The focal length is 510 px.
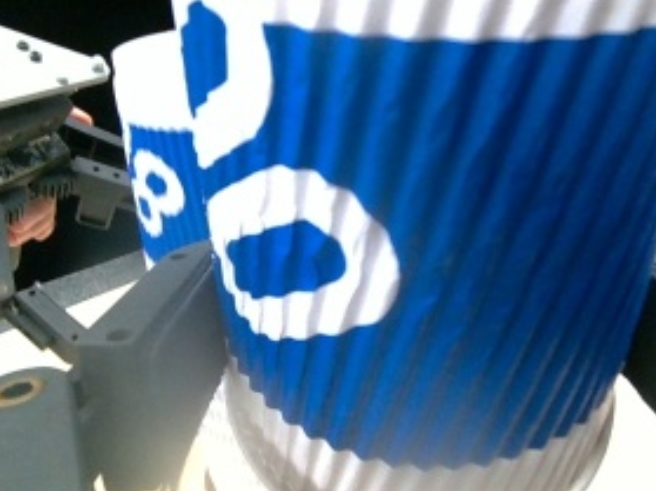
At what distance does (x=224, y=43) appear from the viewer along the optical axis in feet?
0.164

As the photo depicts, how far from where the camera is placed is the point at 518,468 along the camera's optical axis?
0.067 meters

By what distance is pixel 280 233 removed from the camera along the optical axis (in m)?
0.056

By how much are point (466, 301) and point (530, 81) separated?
0.023 meters

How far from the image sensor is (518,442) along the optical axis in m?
0.065

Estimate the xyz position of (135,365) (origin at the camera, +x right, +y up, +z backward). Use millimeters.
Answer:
(-24, -15, -65)

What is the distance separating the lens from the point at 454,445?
0.064 meters

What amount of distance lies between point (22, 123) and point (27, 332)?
0.090 metres

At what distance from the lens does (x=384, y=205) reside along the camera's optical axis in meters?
0.050

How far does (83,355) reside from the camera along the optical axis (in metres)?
0.066

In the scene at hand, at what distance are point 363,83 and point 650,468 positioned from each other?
47.7 centimetres

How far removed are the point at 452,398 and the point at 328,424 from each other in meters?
0.017

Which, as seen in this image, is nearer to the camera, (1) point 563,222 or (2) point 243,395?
(1) point 563,222

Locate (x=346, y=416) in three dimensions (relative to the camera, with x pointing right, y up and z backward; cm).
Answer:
(0.2, -2.1, -6.4)

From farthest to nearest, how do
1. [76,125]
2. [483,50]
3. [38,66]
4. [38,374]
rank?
1. [76,125]
2. [38,66]
3. [38,374]
4. [483,50]

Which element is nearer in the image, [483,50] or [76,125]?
[483,50]

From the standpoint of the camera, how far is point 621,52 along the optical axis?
42 mm

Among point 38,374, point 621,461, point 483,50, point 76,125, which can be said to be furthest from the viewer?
point 621,461

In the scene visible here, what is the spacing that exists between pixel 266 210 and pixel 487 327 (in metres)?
0.027

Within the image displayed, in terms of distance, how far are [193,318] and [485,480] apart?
0.046m

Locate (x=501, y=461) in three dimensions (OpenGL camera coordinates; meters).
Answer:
(0.023, -0.028, -0.066)

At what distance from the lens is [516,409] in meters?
0.062
